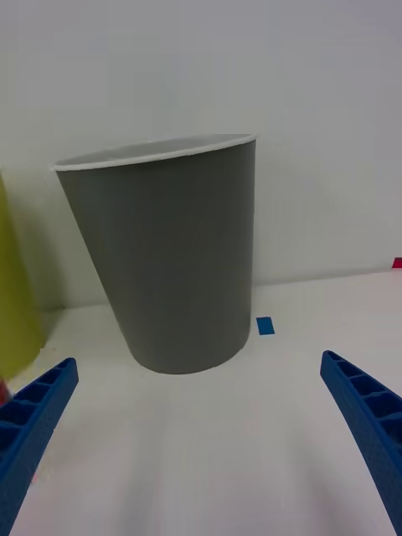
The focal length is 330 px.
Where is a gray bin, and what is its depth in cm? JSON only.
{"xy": [172, 244], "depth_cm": 28.7}
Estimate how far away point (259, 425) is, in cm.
29.1
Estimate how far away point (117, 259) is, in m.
0.302
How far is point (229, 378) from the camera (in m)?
0.348
